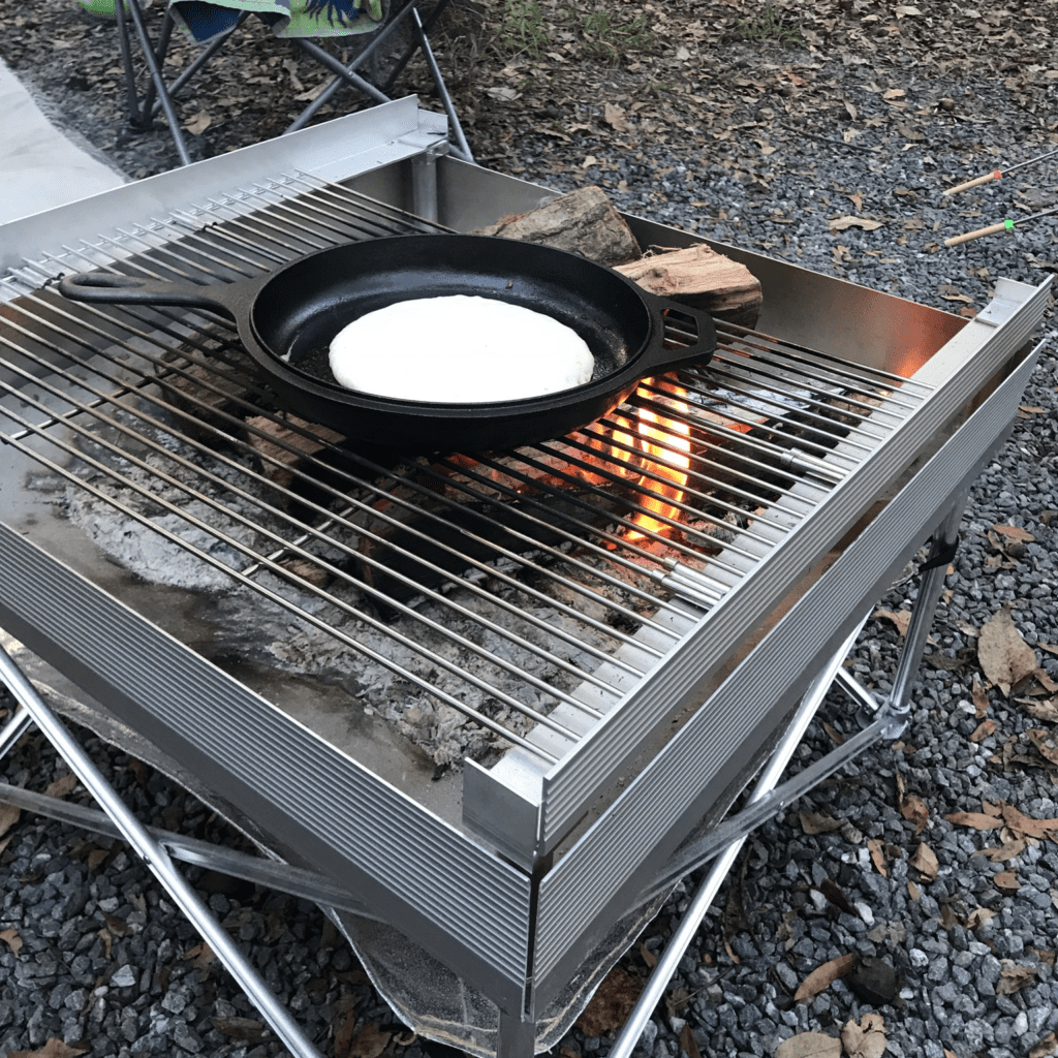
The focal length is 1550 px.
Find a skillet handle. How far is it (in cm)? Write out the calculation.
Position in the image: (145, 291)
Opposite edges: (58, 284), (234, 300)
Apparent size = sqrt((234 - 58)**2 + (300 - 284)**2) = 177 px
True size ~ 12.0 cm
Distance = focal length * true size / apparent size = 1550 * 12.0 / 177 = 105.1 cm
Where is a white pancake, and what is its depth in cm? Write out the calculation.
Position in the image: (459, 351)
Opposite edges: (331, 349), (590, 353)
Apparent size = sqrt((590 - 331)**2 + (353 - 349)**2) = 259 px
True size ~ 18.2 cm
Distance = focal length * true size / apparent size = 1550 * 18.2 / 259 = 108.9 cm
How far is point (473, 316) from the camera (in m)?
1.131
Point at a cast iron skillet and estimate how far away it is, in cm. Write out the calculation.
Position in the image: (408, 272)
Opposite edges: (59, 288), (710, 351)
Apparent size = sqrt((710 - 59)**2 + (351 - 288)**2) = 654 px
True size ~ 48.0 cm
Distance = focal length * true size / apparent size = 1550 * 48.0 / 654 = 113.8 cm
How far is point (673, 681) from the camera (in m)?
0.868
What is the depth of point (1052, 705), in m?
1.503
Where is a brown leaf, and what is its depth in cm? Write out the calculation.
Position in the image: (1004, 652)
Opposite edges: (996, 613), (1009, 692)
Apparent size = sqrt((1009 - 996)**2 + (692 - 613)**2) = 80 px
True size ~ 8.1 cm
Distance = focal length * true size / apparent size = 1550 * 8.1 / 80 = 156.9 cm
